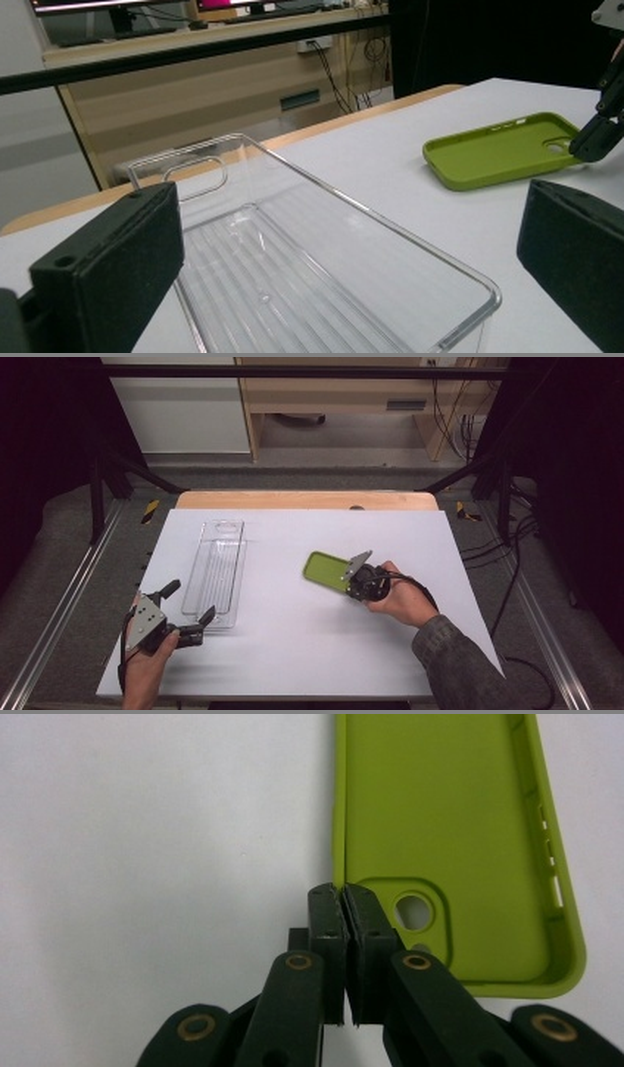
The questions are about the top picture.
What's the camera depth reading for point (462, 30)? ~1.431 m
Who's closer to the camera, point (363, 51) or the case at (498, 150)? the case at (498, 150)
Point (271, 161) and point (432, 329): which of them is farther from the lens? point (271, 161)
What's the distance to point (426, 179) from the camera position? ~0.355 m
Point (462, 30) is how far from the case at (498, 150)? ~1.287 m
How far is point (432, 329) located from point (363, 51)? ~1.778 m
